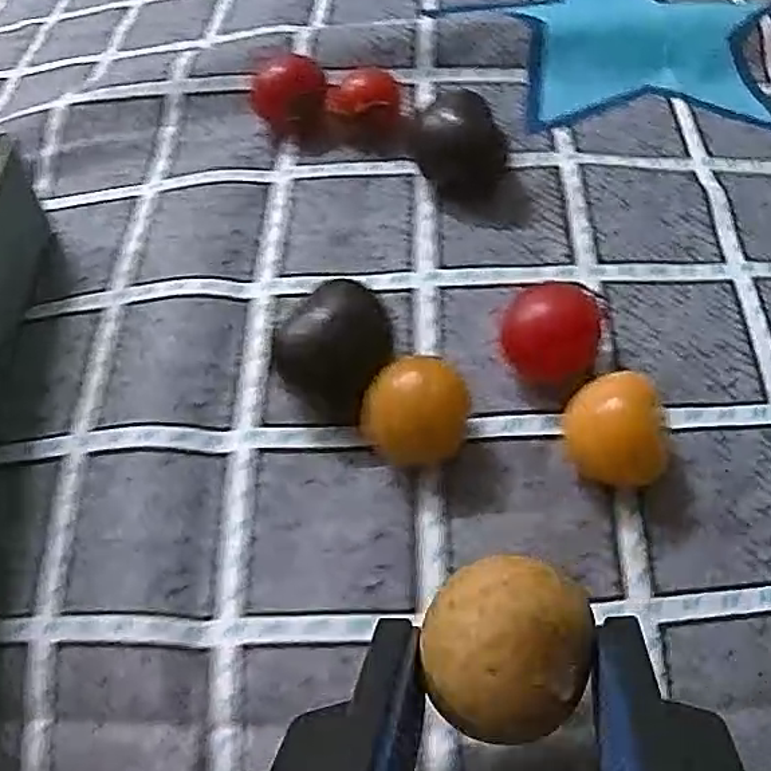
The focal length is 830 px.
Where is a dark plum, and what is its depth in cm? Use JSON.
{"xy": [456, 140], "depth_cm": 19.9}
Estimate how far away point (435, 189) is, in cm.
21.2
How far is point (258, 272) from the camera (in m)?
0.194
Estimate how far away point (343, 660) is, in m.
0.144
